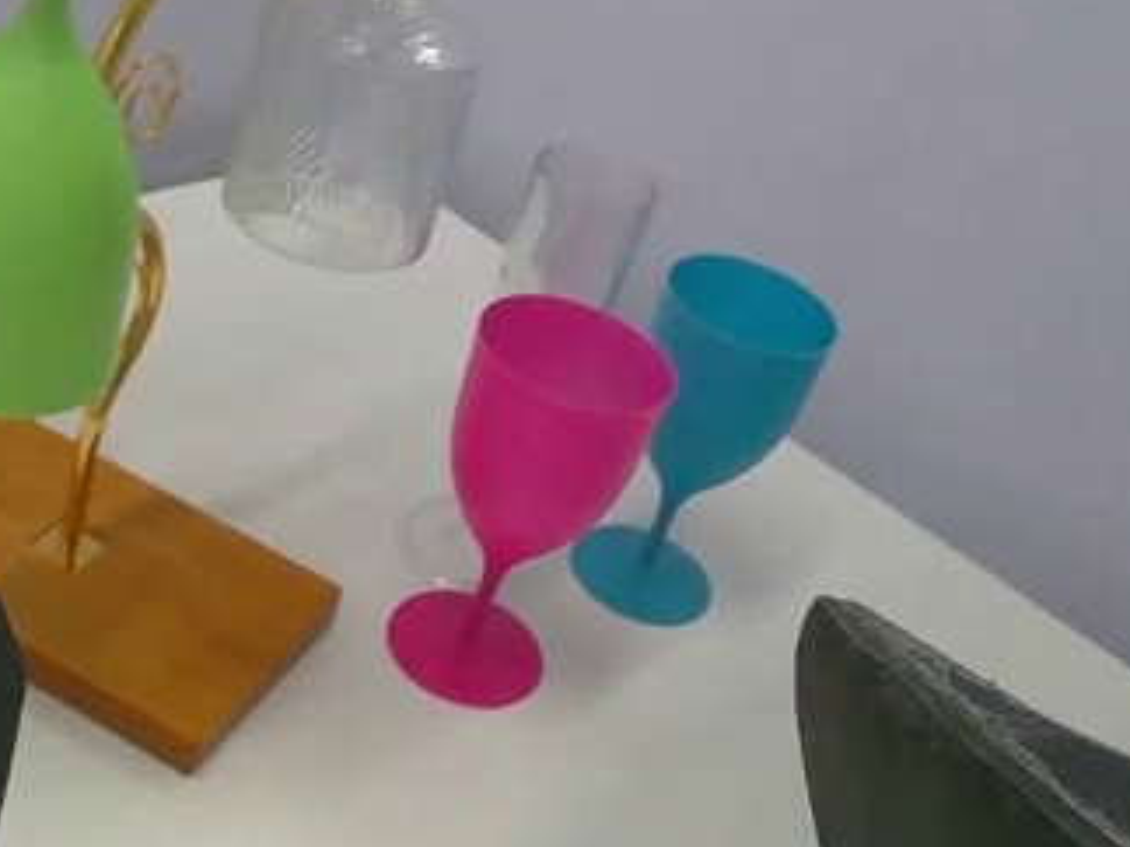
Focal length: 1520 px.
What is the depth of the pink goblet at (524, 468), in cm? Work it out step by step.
Actual size ≈ 18.5 cm
Edges: (424, 685), (600, 308)
Size in the image = √((600 − 424)² + (685 − 308)²) = 416 px
Depth = focal length × actual size / size in the image = 1520 × 18.5 / 416 = 67.6 cm
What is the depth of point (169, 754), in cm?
59.2
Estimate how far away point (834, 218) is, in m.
0.923
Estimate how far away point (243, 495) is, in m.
0.741
